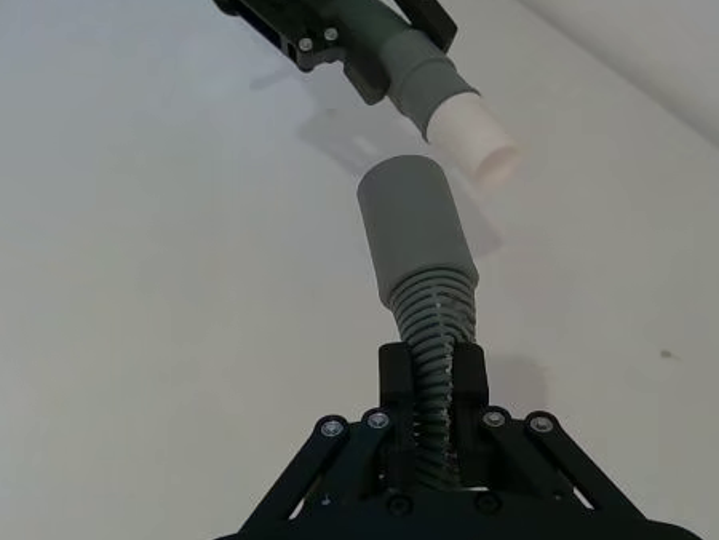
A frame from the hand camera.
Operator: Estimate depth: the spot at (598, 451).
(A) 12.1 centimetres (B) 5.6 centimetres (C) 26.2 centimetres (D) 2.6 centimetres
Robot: (C) 26.2 centimetres
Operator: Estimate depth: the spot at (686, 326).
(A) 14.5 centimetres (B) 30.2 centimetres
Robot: (B) 30.2 centimetres
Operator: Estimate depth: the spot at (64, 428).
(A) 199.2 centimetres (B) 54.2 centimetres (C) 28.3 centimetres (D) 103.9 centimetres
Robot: (C) 28.3 centimetres
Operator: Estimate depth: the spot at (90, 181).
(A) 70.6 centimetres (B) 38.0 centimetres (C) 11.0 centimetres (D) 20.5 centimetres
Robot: (B) 38.0 centimetres
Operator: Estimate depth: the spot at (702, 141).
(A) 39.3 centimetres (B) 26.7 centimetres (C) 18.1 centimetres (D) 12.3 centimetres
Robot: (A) 39.3 centimetres
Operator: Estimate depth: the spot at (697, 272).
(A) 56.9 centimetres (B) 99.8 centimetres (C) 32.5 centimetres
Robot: (C) 32.5 centimetres
